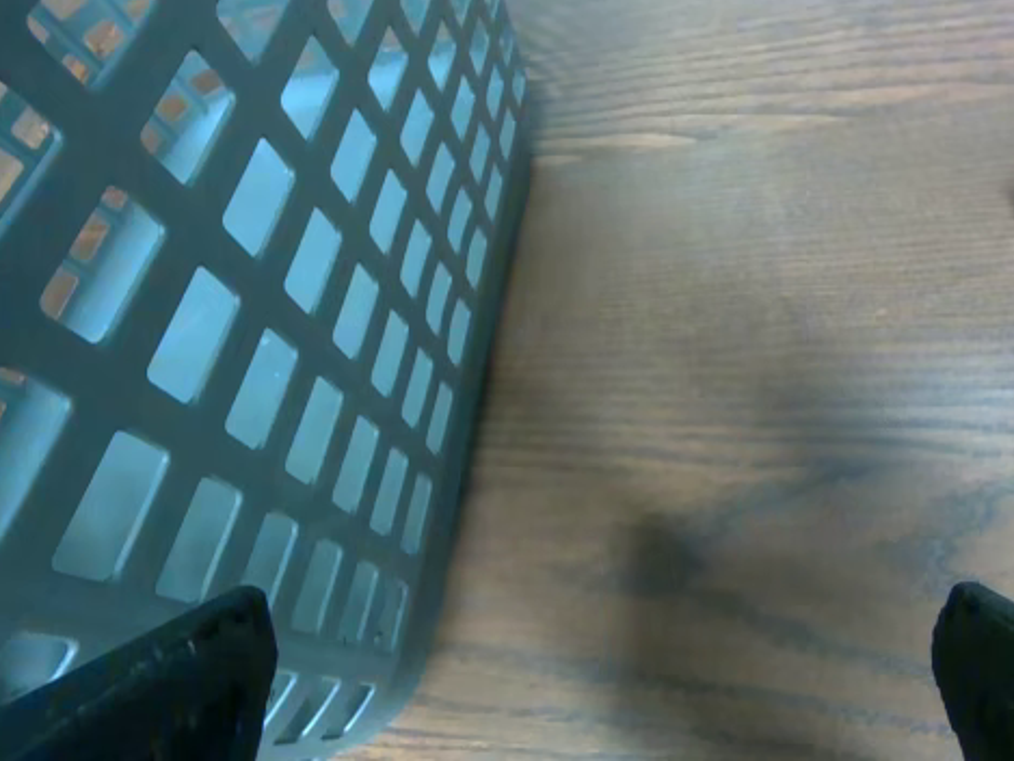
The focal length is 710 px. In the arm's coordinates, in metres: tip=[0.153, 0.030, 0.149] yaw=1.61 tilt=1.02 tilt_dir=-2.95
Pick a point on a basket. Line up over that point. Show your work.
Basket: pixel (217, 167)
Where the gripper would land: (717, 721)
Gap right in the picture ≈ -0.073 m
Gap up in the picture ≈ 0.085 m
Picture right, in the arm's axes = (cos(yaw), sin(yaw)) = (cos(1.61), sin(1.61)) = (-0.039, 0.999)
Picture up, in the arm's axes = (-sin(yaw), cos(yaw)) = (-0.999, -0.039)
Move = gap right × picture right + gap up × picture up = -0.073 × (-0.039, 0.999) + 0.085 × (-0.999, -0.039) = (-0.082, -0.076) m
Goal = tip + move = (0.153, 0.030) + (-0.082, -0.076) = (0.071, -0.046) m
Distance to move = √((-0.082)² + (-0.076)²) = 0.112 m
Lined up already (within 0.02 m)? 0.112 ≥ 0.02, so no
